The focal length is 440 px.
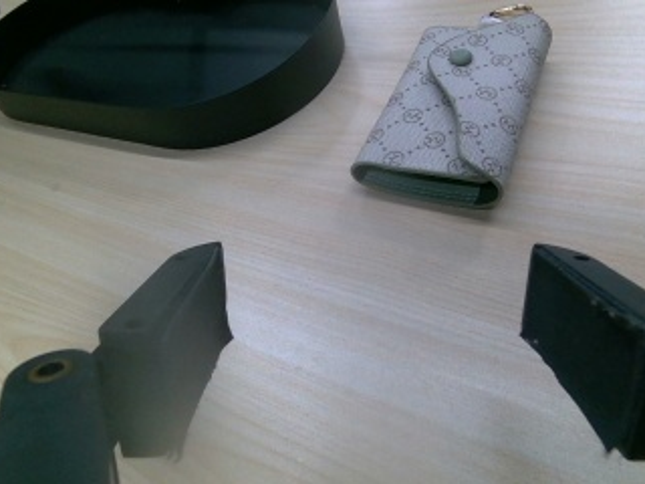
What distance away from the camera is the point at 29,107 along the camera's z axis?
11.38 inches

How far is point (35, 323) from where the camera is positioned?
0.661 ft

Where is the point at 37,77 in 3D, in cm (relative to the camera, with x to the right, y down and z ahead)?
(-22.4, -13.0, 35.0)

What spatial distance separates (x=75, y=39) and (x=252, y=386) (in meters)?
0.358

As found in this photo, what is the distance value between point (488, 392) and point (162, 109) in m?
0.198

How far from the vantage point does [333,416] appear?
14.7 cm

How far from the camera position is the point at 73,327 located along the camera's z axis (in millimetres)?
195

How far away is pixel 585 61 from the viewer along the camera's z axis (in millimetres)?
214

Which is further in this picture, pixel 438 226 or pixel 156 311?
pixel 438 226

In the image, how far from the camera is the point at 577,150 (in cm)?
18.4

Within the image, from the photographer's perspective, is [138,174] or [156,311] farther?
[138,174]

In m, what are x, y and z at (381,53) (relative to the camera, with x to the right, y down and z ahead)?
(0.035, -0.112, 0.258)

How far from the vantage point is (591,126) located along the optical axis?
190 millimetres

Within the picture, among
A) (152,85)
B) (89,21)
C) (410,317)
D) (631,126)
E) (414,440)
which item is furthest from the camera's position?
(89,21)

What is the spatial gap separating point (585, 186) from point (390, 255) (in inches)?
3.31

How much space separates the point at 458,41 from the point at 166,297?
18.8 cm

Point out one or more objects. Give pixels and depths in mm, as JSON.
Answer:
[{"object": "pouch", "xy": [458, 103], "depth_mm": 177}]

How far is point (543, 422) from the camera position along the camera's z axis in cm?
13.0
